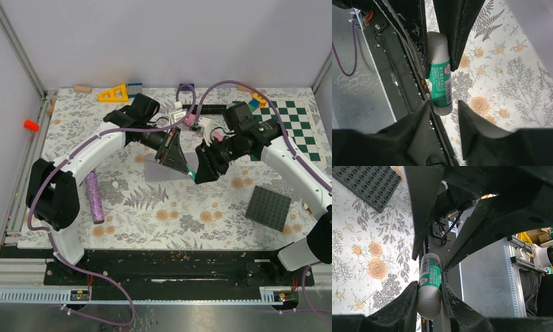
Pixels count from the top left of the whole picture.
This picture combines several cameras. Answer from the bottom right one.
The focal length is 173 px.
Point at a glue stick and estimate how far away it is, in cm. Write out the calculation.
Location: (429, 275)
Endpoints: (418, 286), (440, 286)
Apparent span = 440 - 418 = 22 px
Physical span ≈ 1.7 cm
Distance = focal length × physical span / apparent span = 173 × 1.7 / 22 = 13.4 cm
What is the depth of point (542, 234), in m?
2.954
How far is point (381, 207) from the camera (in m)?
0.382
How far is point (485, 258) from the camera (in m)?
0.654
